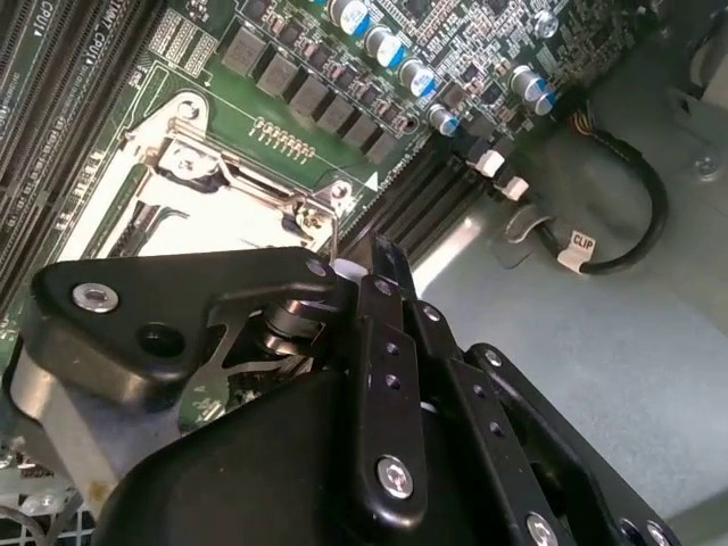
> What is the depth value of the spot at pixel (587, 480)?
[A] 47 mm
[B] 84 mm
B
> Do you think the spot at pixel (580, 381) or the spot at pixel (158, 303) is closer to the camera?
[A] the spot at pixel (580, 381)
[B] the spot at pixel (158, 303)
B
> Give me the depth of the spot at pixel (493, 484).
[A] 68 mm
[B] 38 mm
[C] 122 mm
A
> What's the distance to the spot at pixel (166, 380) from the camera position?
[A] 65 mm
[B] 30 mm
A
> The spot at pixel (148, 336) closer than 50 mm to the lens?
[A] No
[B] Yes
A
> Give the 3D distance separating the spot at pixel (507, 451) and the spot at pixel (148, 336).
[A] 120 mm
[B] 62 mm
B
